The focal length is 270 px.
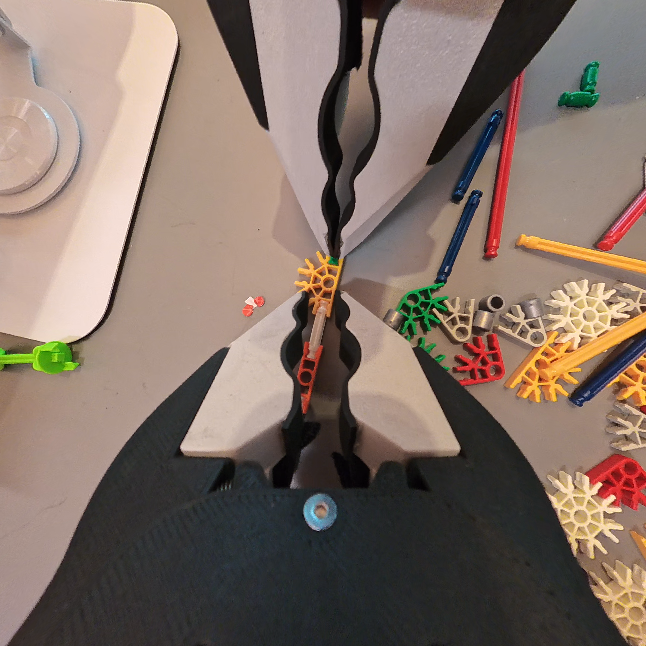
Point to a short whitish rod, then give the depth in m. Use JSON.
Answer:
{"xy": [318, 326], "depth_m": 0.149}

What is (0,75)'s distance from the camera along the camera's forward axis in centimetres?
17.7

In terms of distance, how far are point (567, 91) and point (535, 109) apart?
0.021 m

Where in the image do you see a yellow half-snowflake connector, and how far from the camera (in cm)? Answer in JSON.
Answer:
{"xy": [323, 279], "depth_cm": 15.2}

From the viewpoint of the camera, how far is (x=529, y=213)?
152mm

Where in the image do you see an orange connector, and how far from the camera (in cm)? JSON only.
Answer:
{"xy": [307, 374], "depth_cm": 15.2}

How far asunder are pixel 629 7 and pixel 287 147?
0.233 meters

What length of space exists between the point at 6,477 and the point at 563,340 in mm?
322

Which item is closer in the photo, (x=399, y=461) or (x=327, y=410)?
(x=399, y=461)

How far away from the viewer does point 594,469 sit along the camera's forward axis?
0.136 meters

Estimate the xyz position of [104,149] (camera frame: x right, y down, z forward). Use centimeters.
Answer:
(-13.8, -10.9, 17.1)

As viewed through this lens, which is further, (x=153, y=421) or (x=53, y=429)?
(x=53, y=429)

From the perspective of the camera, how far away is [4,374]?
0.167 m

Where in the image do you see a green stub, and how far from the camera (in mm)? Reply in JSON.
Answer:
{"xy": [333, 260], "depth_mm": 151}

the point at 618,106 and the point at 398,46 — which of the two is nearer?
the point at 398,46

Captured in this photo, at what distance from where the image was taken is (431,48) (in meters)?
0.068

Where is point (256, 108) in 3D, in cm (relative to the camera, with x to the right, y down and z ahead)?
(-2.2, -7.1, 9.0)

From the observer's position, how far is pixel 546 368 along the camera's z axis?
0.443 feet

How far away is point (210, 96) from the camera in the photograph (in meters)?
0.173

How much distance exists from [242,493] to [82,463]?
17.1 cm

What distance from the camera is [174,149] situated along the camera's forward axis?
172mm

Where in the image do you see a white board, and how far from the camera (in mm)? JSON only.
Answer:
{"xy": [105, 175], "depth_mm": 170}
